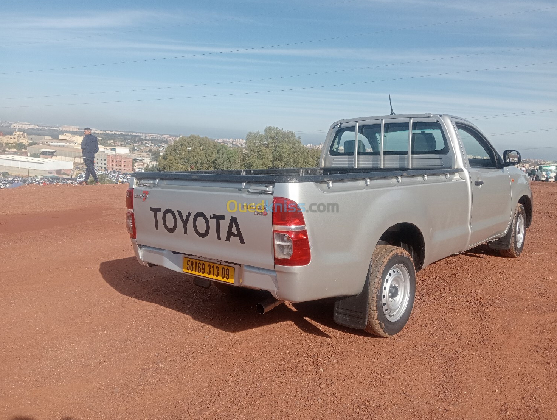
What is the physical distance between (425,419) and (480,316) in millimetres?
2039

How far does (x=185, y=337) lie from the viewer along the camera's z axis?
406 centimetres

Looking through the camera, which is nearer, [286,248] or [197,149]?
[286,248]

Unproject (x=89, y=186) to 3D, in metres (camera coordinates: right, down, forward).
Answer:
(-6.39, -0.78, 15.35)

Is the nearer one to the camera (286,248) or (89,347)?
(286,248)

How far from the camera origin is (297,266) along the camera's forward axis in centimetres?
314

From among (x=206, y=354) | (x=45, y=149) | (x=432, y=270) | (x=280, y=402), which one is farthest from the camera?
(x=45, y=149)

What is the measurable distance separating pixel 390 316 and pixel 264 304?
1.16 m

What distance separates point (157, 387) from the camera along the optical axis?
318cm

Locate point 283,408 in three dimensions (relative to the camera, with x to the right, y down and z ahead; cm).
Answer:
(3, 126, 289)

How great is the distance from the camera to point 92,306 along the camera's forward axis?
4844 mm

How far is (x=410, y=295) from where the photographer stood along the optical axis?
4127 mm

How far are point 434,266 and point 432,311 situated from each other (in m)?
1.88

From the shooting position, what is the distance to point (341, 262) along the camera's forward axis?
3.36 metres

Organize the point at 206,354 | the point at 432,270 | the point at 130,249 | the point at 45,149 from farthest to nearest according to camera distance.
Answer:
1. the point at 45,149
2. the point at 130,249
3. the point at 432,270
4. the point at 206,354

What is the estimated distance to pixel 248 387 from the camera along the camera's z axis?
10.4 feet

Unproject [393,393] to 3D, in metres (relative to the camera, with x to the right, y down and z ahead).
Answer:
(0.78, 1.23, 3.05)

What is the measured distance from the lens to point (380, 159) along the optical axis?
5667 mm

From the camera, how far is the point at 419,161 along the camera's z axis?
5.40 m

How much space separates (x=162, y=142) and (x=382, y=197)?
29076mm

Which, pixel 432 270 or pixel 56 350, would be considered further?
pixel 432 270

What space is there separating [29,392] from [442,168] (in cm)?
447

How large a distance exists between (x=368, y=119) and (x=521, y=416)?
3865mm
